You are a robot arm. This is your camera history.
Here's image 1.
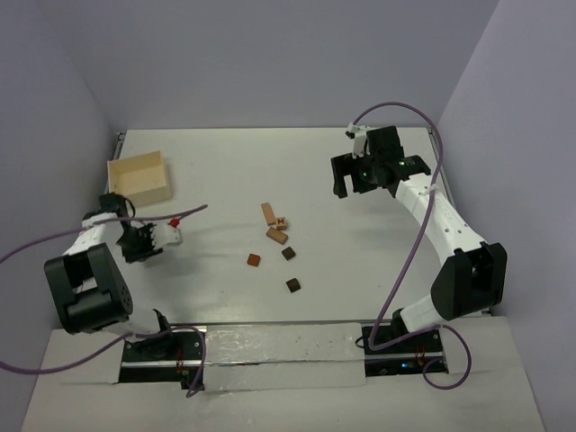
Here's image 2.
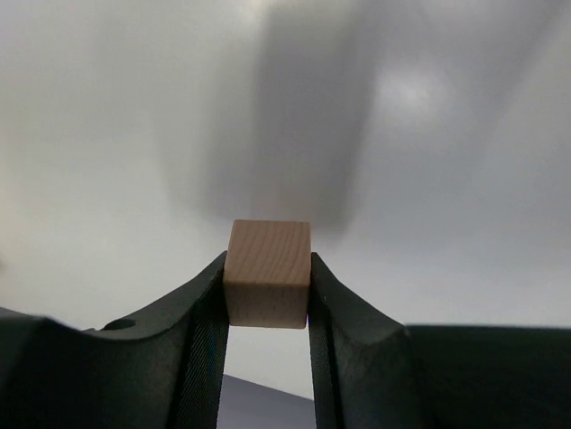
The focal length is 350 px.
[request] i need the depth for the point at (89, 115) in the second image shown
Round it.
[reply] 15 cm
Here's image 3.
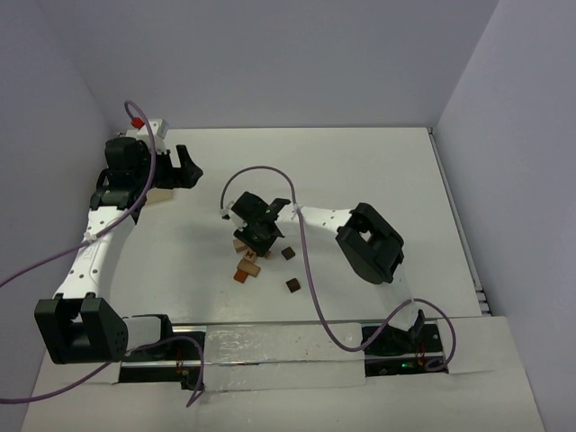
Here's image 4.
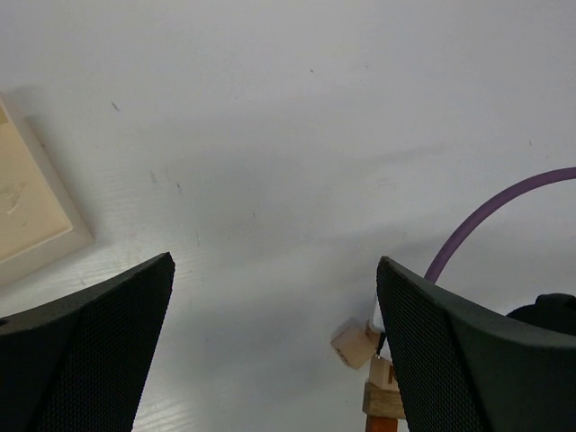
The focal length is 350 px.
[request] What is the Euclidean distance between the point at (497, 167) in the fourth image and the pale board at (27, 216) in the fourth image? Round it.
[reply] 58 cm
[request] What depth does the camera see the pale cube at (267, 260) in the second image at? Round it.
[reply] 12 cm
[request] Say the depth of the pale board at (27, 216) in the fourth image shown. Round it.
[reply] 33 cm
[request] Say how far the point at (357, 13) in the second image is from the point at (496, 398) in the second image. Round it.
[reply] 11 cm
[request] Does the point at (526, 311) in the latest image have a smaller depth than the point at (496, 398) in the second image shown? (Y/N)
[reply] N
